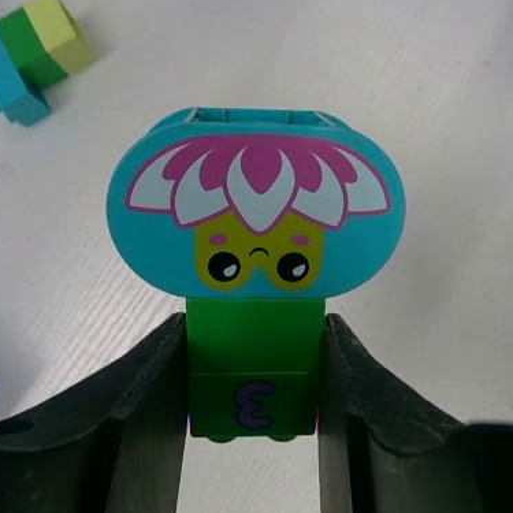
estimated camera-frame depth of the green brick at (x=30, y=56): 0.29 meters
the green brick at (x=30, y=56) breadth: 0.02 meters
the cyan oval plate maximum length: 0.06 meters
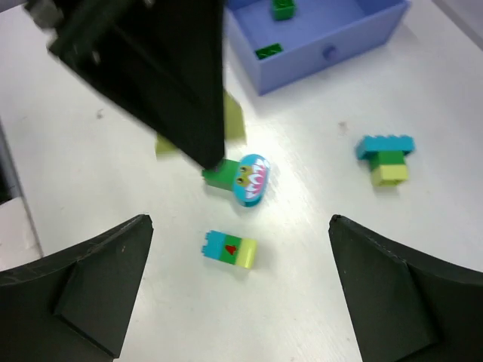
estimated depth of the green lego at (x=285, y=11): 0.46 meters
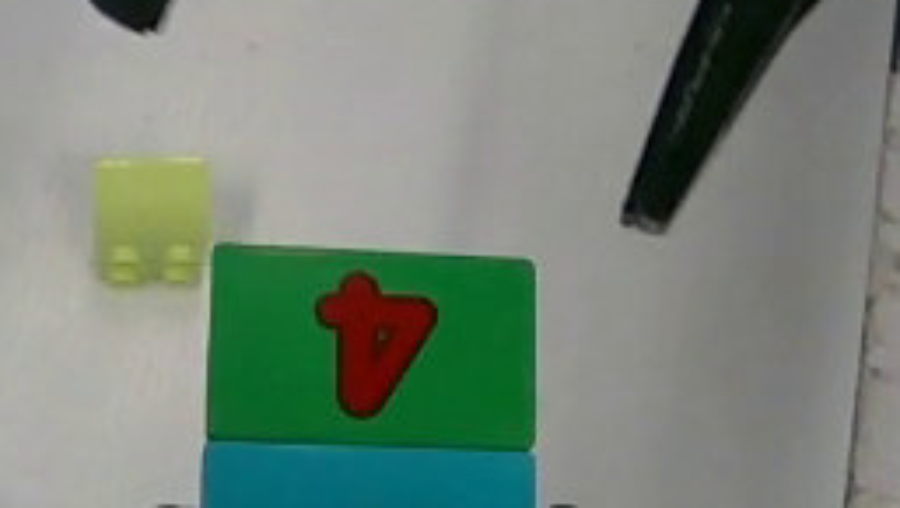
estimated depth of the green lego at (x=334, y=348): 0.13 meters
